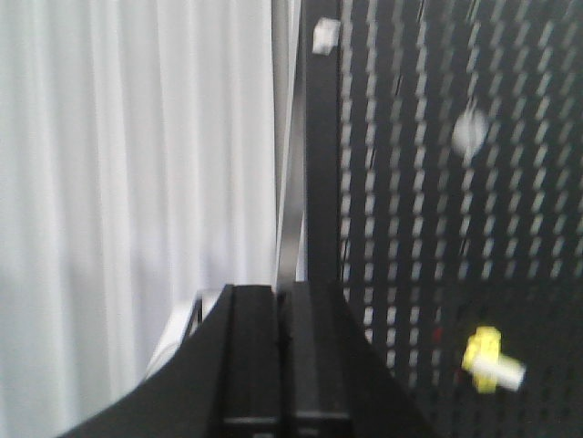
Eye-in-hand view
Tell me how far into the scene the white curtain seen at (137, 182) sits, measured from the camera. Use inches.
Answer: Somewhere near 37.4 in.
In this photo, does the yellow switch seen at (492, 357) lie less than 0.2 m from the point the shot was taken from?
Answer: no
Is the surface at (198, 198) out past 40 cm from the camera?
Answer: yes
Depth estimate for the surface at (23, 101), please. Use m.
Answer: Around 0.918 m.
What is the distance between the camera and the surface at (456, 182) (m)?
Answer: Approximately 0.301 m.
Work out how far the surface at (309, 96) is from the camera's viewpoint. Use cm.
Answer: Approximately 29.2 cm.
